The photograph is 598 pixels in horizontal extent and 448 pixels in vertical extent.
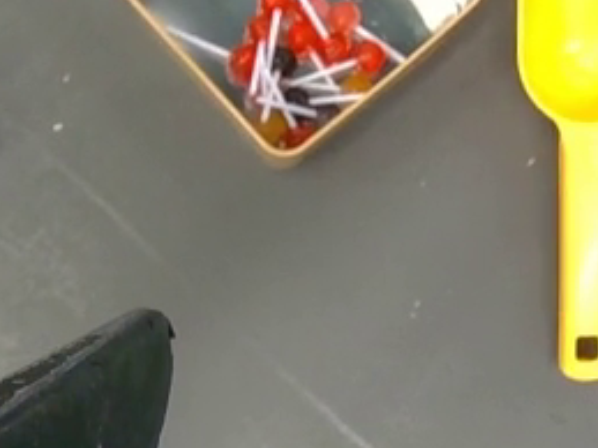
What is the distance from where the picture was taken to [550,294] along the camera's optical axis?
1.328 ft

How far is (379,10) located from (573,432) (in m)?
0.212

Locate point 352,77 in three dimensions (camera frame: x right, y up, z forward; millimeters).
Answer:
(24, 64, 398)

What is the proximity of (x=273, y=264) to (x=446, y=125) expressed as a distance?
9.9cm

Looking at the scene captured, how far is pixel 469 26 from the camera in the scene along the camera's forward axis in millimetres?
410

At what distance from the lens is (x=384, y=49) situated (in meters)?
0.401

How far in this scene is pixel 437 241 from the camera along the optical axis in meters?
0.404

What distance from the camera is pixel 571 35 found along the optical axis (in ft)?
1.222

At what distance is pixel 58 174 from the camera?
39.8 centimetres

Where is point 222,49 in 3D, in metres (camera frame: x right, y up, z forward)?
(-0.031, 0.075, 0.398)

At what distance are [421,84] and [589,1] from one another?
0.084 meters

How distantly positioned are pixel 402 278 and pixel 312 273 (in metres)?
0.040

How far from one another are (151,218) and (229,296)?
0.047 m

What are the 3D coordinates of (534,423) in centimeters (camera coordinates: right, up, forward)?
(10.7, -9.1, 40.1)

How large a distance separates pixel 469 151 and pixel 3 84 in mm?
199

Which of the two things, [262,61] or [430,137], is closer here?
[262,61]

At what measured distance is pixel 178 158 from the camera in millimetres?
401

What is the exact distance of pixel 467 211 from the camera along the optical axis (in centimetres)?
40.5

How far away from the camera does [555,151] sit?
408 mm
